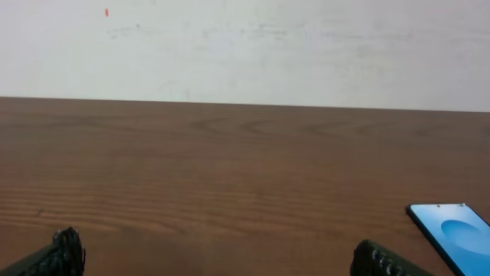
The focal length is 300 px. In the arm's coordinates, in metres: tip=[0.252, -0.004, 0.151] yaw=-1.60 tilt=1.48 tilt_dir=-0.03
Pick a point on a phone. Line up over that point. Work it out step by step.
Phone: at (472, 248)
Going straight down, the gripper lands: below the picture
Gap right in the picture ~ 0.265 m
Gap up in the picture ~ 0.143 m
Picture right, in the arm's axes = (cos(yaw), sin(yaw)) = (cos(-1.60), sin(-1.60)) = (-0.029, -1.000)
Picture up, in the arm's axes = (-sin(yaw), cos(yaw)) = (1.000, -0.029)
Move = gap right * picture right + gap up * picture up = 0.265 * (-0.029, -1.000) + 0.143 * (1.000, -0.029) = (0.135, -0.269) m
Goal = tip + move = (0.252, -0.004) + (0.135, -0.269) = (0.387, -0.273) m
Length of the move = sqrt(0.135**2 + (-0.269)**2) = 0.301 m
Lined up already (within 0.02 m)? 0.301 >= 0.02, so no
